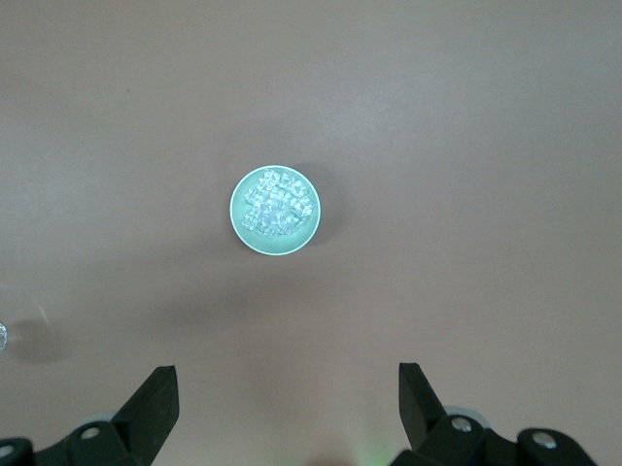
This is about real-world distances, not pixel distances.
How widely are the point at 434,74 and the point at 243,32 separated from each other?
0.298 m

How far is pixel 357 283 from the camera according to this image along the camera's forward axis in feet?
2.075

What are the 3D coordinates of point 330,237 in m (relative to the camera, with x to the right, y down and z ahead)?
(0.029, 0.005, 0.618)

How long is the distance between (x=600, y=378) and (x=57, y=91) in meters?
1.029

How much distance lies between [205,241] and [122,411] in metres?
0.521

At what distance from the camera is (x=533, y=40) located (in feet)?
1.846

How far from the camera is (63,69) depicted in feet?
1.883

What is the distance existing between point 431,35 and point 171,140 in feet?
1.416

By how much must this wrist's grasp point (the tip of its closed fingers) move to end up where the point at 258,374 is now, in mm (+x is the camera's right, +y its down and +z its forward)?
(-87, 188, 500)

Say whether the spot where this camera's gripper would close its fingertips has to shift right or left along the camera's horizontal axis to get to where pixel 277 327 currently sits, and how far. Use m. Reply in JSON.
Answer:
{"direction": "left", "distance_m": 0.051}

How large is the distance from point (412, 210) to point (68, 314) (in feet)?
2.007

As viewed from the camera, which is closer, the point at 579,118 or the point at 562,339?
the point at 579,118

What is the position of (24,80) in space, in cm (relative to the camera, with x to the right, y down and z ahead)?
(-44.6, -23.9, 57.7)

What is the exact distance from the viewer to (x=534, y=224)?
61.3cm

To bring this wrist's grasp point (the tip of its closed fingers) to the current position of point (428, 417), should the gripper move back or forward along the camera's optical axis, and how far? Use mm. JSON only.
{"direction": "back", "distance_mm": 51}

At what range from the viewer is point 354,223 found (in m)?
0.614

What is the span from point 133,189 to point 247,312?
274 millimetres

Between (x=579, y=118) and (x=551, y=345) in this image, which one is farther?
(x=551, y=345)

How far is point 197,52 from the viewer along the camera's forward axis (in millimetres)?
569

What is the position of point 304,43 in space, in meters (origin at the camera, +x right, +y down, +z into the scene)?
(-0.013, -0.290, 0.566)

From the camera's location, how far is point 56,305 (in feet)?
2.107

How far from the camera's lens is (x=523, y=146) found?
590 millimetres

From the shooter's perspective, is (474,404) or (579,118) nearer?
(579,118)

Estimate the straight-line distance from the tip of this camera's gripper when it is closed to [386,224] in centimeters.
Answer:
47.5

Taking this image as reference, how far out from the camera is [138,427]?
4.55 inches
